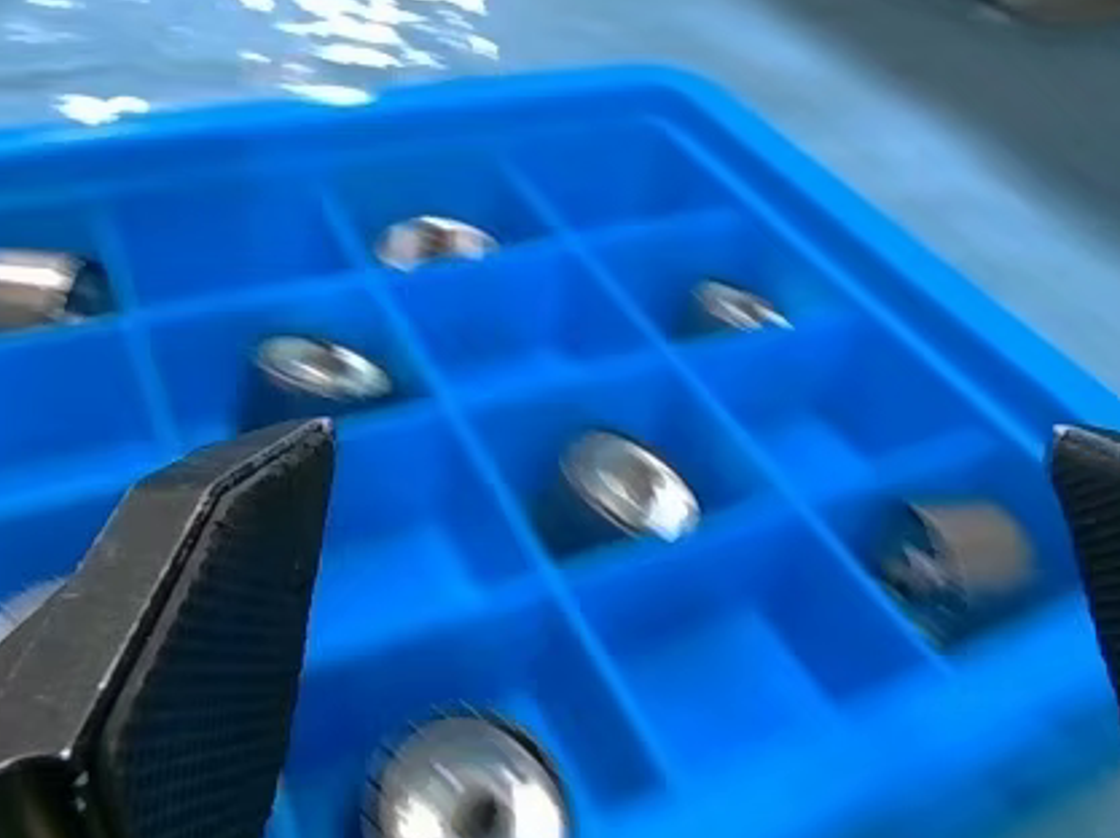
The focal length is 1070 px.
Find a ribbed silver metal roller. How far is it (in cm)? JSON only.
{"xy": [463, 799], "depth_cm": 16.6}
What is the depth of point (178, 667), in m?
0.07
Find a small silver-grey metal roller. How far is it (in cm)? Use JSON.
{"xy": [17, 286], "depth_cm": 23.8}
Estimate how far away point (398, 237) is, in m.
0.28
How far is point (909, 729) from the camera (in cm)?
14.7
